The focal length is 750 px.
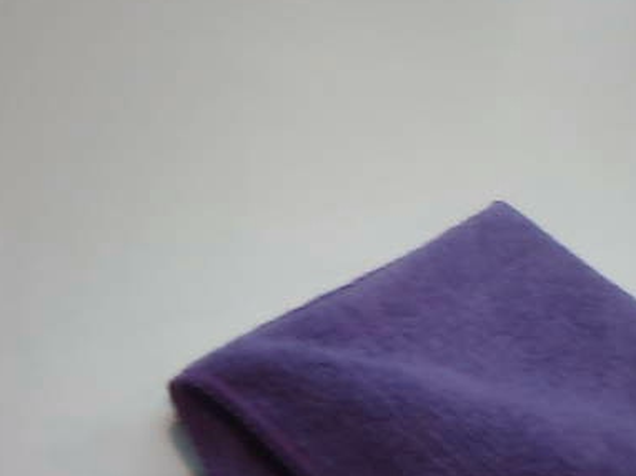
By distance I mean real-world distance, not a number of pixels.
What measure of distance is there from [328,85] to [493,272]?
0.136 meters

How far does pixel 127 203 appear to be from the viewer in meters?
0.283

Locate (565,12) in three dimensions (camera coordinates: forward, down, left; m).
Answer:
(0.427, -0.129, -0.141)

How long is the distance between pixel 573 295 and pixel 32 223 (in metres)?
0.186

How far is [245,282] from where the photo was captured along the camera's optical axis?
10.40 inches

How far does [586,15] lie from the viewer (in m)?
0.427

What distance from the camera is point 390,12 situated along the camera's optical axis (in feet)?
1.313

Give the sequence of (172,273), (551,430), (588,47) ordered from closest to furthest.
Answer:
(551,430) < (172,273) < (588,47)

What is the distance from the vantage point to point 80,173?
0.292m

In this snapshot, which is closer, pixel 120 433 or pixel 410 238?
pixel 120 433

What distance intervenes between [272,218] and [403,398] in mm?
111

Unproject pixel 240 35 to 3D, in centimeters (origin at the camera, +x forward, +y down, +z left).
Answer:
(36.7, -9.5, 3.6)

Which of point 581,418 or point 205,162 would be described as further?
point 205,162

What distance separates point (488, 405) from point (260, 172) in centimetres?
14.4

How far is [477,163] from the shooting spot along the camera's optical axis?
32.3cm

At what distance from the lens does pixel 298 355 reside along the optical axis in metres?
0.202

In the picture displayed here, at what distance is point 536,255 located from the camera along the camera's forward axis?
263mm

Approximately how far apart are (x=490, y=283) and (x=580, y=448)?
0.236ft

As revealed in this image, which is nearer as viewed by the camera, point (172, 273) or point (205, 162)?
point (172, 273)

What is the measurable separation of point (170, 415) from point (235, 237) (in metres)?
0.075

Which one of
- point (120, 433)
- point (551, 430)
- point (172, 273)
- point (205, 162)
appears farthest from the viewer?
point (205, 162)

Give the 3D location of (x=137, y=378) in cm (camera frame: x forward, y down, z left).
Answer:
(23.4, 4.3, 5.4)

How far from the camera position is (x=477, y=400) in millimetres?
200
